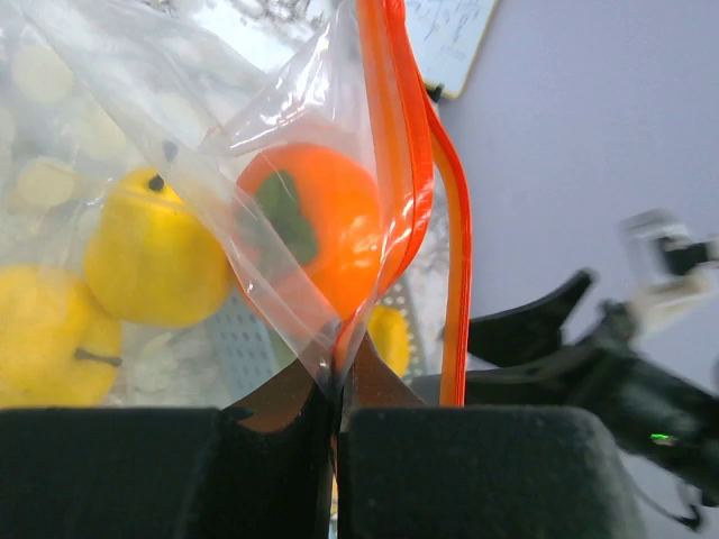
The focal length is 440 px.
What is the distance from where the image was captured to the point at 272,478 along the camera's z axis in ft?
0.163

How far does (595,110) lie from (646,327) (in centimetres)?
54.6

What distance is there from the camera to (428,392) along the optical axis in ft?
0.853

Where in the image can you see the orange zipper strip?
(396, 135)

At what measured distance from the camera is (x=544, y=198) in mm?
724

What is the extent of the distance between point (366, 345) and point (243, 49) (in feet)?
1.364

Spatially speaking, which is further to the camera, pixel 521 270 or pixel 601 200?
pixel 521 270

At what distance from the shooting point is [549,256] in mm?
729

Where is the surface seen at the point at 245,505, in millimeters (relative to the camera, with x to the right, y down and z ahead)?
(-11, 21, 40)

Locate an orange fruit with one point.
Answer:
(320, 225)

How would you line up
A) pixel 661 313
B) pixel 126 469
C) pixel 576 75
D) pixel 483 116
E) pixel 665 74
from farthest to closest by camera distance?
1. pixel 483 116
2. pixel 576 75
3. pixel 665 74
4. pixel 661 313
5. pixel 126 469

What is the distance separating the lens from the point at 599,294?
693 mm

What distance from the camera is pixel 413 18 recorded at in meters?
0.594

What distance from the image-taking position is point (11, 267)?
268 millimetres

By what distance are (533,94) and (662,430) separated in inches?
24.33

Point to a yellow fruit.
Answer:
(147, 256)

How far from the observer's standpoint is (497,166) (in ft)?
2.498

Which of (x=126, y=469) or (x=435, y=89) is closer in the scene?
(x=126, y=469)

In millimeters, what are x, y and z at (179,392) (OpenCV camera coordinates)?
(-148, 94, 350)

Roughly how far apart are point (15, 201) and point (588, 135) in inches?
28.29
